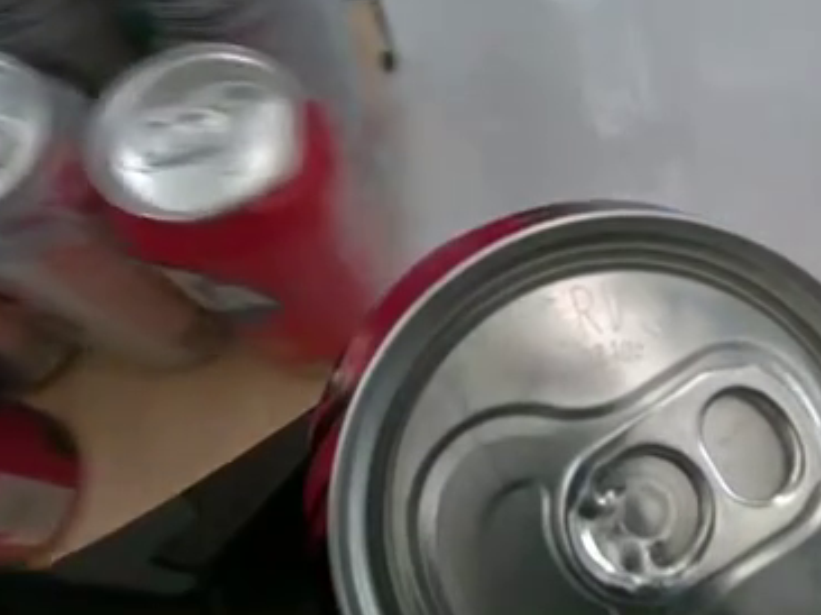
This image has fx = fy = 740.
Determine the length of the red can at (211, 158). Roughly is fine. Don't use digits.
nine centimetres

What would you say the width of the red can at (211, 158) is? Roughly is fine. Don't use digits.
six centimetres

